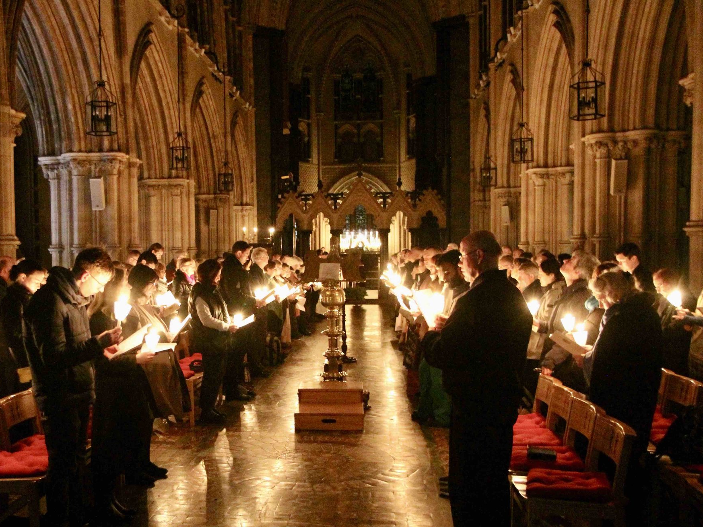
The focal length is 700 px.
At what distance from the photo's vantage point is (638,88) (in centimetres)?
1062

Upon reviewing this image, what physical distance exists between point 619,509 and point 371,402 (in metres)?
4.82

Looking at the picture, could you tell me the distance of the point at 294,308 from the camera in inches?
561

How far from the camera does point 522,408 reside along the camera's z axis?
754 cm

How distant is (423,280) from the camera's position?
9067 millimetres

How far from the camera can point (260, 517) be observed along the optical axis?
4.77 m

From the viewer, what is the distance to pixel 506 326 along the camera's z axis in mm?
3617

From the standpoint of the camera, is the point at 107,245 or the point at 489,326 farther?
the point at 107,245

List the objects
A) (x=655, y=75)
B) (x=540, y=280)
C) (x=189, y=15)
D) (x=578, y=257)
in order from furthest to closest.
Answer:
(x=189, y=15) → (x=655, y=75) → (x=540, y=280) → (x=578, y=257)

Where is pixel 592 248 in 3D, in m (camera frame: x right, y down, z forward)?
(3.84, -0.24, 11.24)

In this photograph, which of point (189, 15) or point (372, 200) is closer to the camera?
point (189, 15)

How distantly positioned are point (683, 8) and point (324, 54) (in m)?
29.3

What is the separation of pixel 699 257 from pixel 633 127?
3755 millimetres

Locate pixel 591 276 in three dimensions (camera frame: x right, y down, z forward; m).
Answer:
(2.13, 0.11, 6.25)

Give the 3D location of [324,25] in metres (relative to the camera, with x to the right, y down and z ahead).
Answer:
(-1.38, -12.17, 35.90)

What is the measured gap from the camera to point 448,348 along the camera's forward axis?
11.8ft

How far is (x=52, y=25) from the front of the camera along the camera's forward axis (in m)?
12.1

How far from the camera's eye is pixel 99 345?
420 cm

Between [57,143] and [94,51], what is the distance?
6.07ft

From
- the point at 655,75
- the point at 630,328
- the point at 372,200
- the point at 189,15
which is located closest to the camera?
the point at 630,328

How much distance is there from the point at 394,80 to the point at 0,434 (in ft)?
118

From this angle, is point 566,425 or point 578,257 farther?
point 578,257

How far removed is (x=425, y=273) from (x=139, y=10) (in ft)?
28.9
